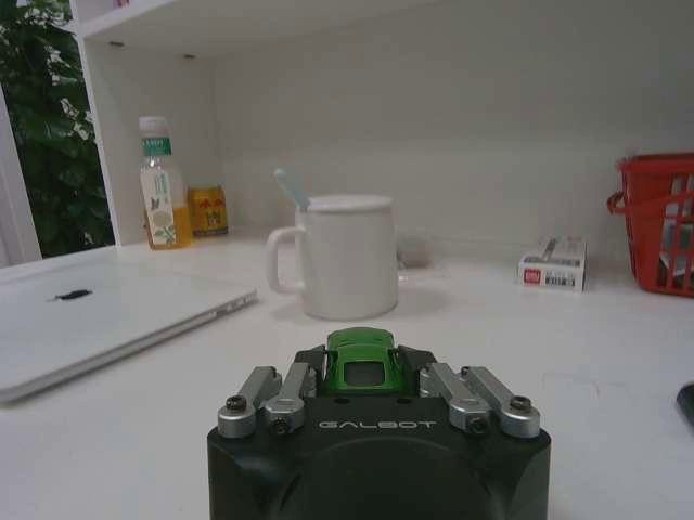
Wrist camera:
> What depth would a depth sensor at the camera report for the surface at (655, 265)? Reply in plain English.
14.2 inches from the camera.
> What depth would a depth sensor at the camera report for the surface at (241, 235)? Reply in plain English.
29.6 inches from the camera.
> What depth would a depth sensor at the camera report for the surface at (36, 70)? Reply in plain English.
82.5 inches from the camera.
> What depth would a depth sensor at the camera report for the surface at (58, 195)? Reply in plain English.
85.0 inches from the camera.
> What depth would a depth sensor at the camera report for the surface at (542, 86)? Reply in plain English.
20.4 inches from the camera.
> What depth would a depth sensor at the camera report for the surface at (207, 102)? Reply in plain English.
32.5 inches from the camera.
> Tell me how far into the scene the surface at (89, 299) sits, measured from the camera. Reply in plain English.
Estimated at 15.6 inches.
